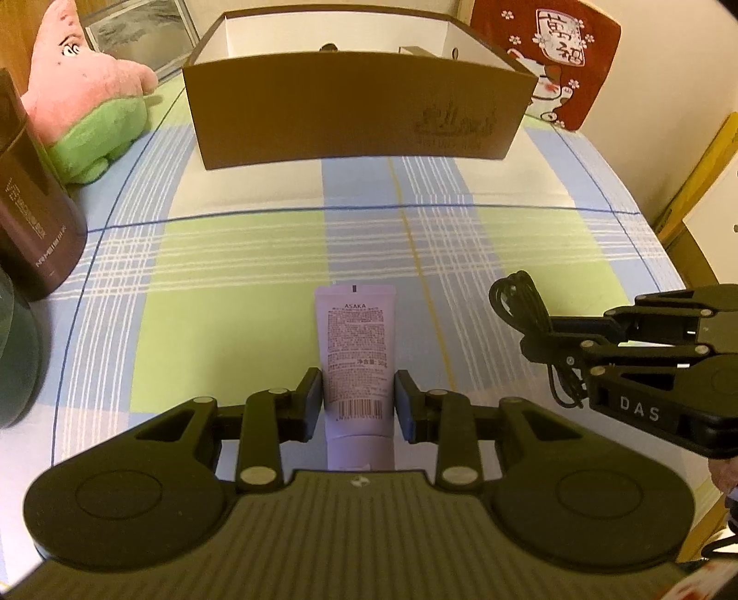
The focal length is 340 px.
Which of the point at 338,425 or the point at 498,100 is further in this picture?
the point at 498,100

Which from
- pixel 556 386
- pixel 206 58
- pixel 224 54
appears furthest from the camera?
pixel 224 54

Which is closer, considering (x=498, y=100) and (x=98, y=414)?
(x=98, y=414)

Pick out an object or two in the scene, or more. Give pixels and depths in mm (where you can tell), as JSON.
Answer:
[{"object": "open brown cardboard box", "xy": [355, 116], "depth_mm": 292}, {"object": "lilac cream tube", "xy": [356, 342], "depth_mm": 157}, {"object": "cable", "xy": [531, 314]}]

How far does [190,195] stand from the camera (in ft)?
0.958

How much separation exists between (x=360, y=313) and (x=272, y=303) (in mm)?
97

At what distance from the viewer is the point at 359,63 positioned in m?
0.243

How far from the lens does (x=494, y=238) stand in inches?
11.74

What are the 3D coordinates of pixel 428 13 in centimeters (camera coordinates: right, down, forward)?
(10.3, -42.1, 38.3)

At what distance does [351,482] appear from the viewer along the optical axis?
0.059 meters

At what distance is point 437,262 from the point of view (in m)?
0.276

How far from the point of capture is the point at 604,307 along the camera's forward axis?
0.269 meters

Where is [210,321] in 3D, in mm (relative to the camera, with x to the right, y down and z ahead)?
(-106, 20, 228)

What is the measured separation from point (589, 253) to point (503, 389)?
198mm

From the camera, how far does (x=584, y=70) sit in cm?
35.4

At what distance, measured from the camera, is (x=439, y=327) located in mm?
244

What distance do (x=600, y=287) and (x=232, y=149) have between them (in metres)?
0.388

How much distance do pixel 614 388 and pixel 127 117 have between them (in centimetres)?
46.5
